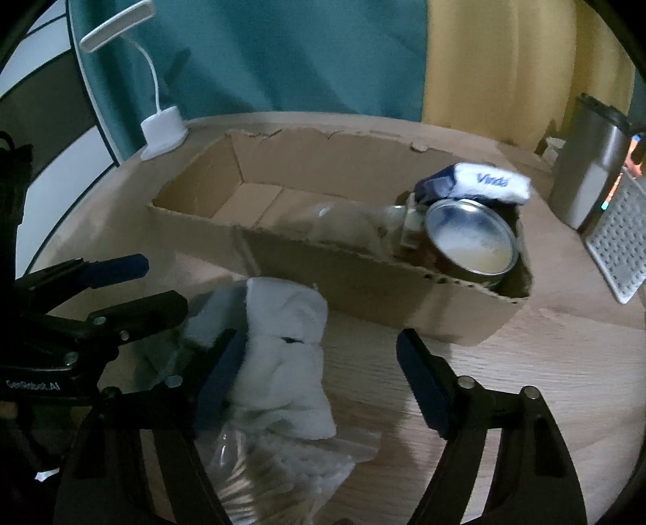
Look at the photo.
depth of the spot at pixel (291, 452): 3.5 in.
the spot at pixel (393, 162)-the spot at pixel (333, 477) closer to camera: The spot at pixel (333, 477).
the spot at pixel (430, 186) camera distance: 5.0 in.
the spot at pixel (172, 82)/the spot at pixel (430, 160) closer to camera: The spot at pixel (430, 160).
depth reading for the spot at pixel (432, 191): 5.0 in.
